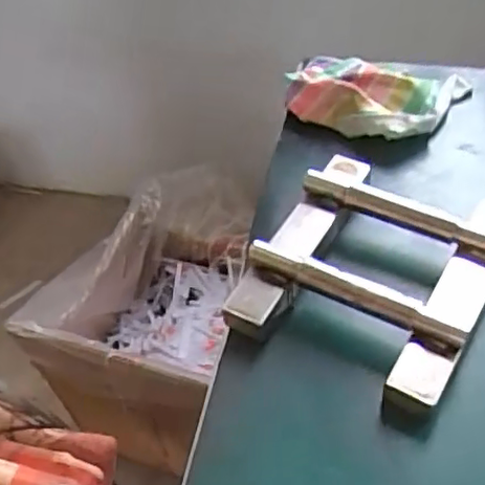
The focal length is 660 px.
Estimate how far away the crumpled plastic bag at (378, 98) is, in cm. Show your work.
Endpoints: (285, 78), (472, 88)
True size: about 19.0 cm
Apparent size = sqrt((472 - 285)^2 + (88 - 78)^2) = 187 px
Distance from the camera = focal length * true size / apparent size = 660 * 19.0 / 187 = 67.1 cm
